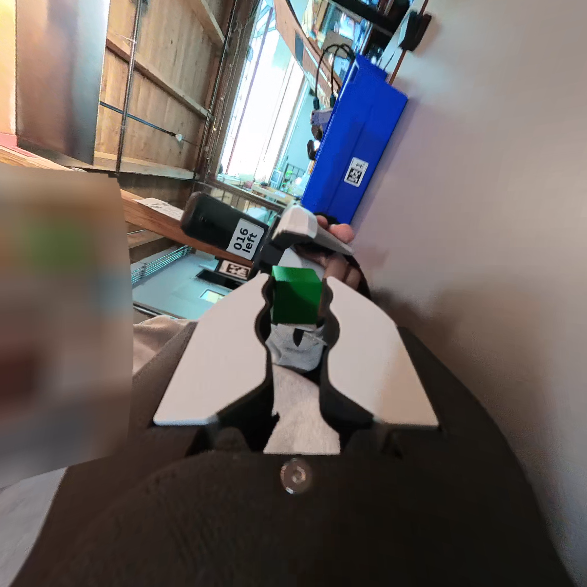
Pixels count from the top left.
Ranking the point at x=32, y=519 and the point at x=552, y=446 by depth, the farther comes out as the point at x=32, y=519.
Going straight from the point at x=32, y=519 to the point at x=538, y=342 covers 38.5 centimeters.
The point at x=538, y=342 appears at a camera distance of 10.3 centimeters.
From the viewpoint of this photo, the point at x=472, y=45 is 26.6 centimeters away.
